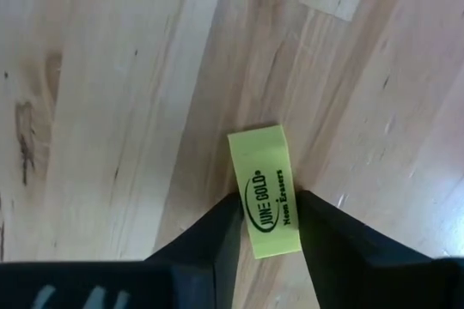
What left-right and up-down translation of the end effector aligns it with the small yellow-green eraser block at (264, 190), leaving depth alone? Give it in millimeters.
=> 4 left / 14 up
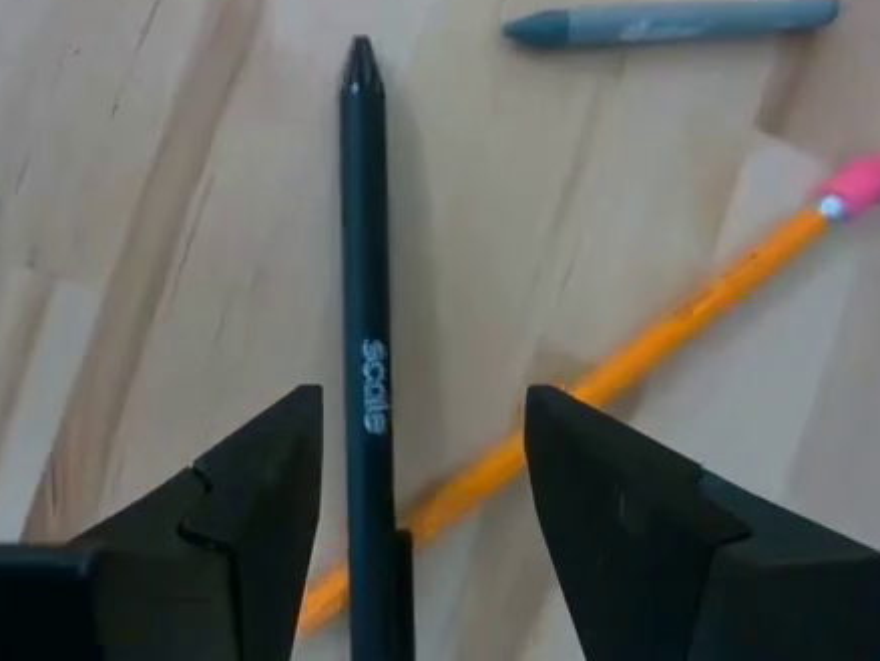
What left-right and up-down translation of the end effector aligns it with the grey crayon at (670, 23), leaving depth alone? Give it in millimeters.
=> 59 right / 66 up
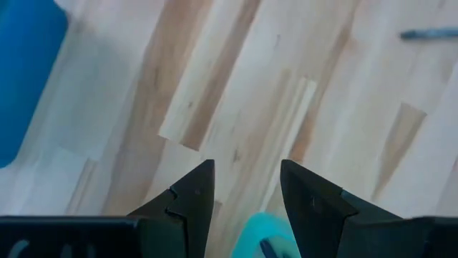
What left-right and up-down translation of the end effector aligns it with the blue bin at (25, 79), leaving depth alone? Give it in millimeters.
=> 188 left / 29 up
